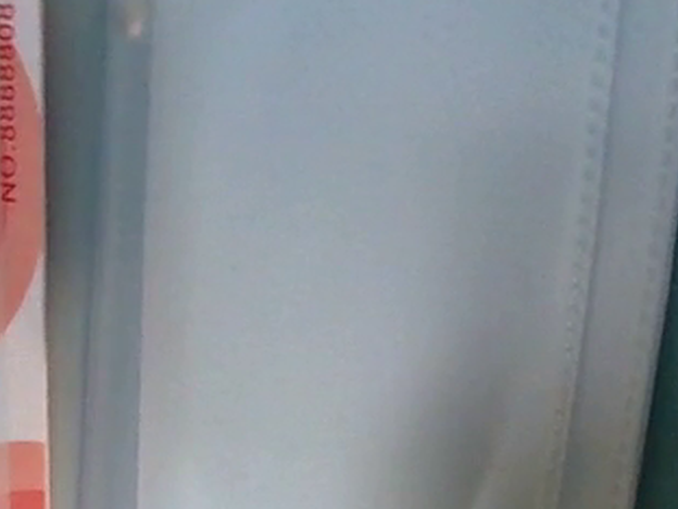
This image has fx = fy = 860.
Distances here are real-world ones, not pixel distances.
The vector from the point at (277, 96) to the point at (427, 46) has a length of 18 mm.
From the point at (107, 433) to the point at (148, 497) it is 10 mm.
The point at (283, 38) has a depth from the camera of 95 mm.
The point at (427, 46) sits 87 mm from the camera.
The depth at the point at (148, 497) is 109 mm.
